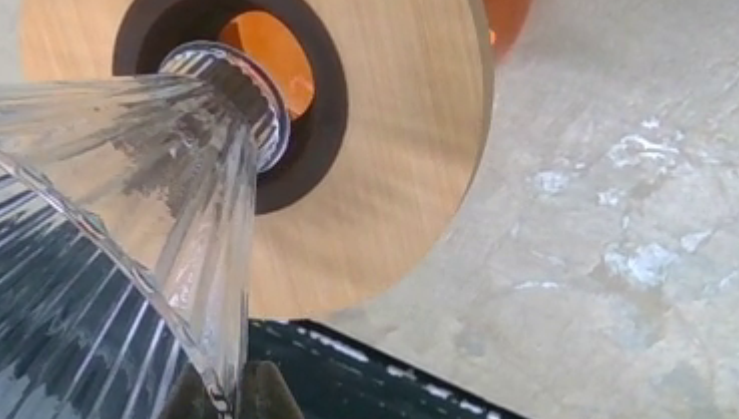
From the surface at (631,141), how far is the surface at (69,253)? No need to be exact.
9 inches

Compared with the surface at (223,307), is the surface at (631,141) farther from the camera? (Y/N)
Y

From this vantage point, how far off is the surface at (729,205)? No need to be exact.
13 inches

Depth estimate for the surface at (343,31), please. No need to be exact.
7 inches

